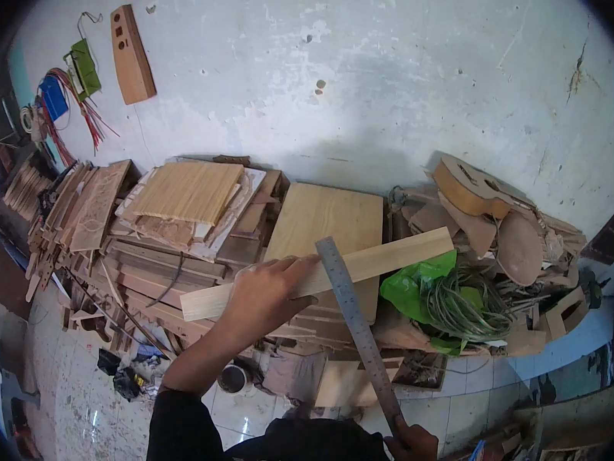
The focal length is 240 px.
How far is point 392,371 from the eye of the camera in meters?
0.963

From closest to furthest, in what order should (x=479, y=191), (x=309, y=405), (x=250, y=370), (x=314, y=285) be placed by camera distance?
(x=314, y=285) → (x=479, y=191) → (x=309, y=405) → (x=250, y=370)

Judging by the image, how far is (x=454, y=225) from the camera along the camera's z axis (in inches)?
27.25

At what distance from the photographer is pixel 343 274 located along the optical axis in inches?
13.29

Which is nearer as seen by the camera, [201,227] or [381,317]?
[201,227]

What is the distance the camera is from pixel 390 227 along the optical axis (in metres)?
0.849

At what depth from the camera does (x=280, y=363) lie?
1164 millimetres

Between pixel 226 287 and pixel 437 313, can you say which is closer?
pixel 226 287

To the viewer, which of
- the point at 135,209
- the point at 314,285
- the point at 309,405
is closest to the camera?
the point at 314,285

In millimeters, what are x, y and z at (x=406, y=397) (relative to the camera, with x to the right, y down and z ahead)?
(620, 1027, 1088)

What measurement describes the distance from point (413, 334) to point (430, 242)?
1.383 ft

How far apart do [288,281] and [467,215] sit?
61.0cm

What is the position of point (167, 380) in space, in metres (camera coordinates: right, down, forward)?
(-0.250, 0.261, 0.299)

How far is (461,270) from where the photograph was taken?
1.994ft

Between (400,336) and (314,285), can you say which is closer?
(314,285)

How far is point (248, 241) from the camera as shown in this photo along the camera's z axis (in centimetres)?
77.6

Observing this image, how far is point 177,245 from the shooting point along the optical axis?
64.0 cm

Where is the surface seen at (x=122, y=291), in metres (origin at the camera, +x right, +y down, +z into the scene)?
(-0.798, 0.254, 0.760)

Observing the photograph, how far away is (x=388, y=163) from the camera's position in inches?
31.61

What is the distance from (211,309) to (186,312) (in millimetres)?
41

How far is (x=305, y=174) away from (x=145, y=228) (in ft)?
2.084

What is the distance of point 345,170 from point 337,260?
60.9 cm

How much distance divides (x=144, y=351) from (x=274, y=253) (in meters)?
1.423
